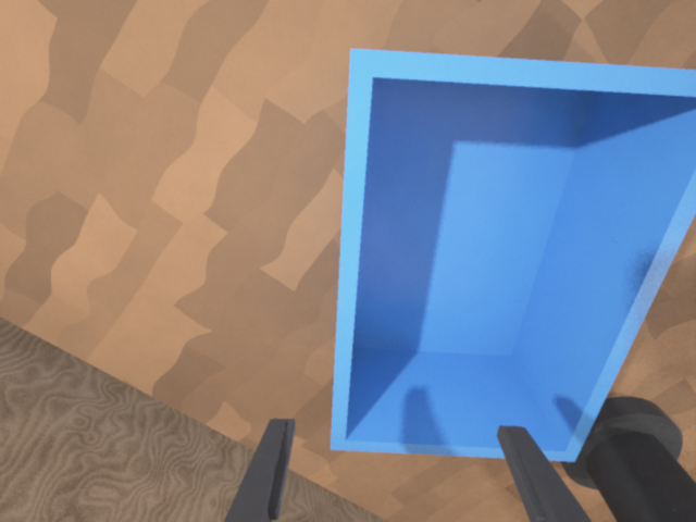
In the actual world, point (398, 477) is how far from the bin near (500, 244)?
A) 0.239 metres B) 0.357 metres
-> A)
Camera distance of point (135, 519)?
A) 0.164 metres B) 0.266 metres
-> B)
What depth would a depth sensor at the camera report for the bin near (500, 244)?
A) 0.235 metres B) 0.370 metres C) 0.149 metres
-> A)
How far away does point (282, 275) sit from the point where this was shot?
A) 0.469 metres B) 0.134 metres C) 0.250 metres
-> C)
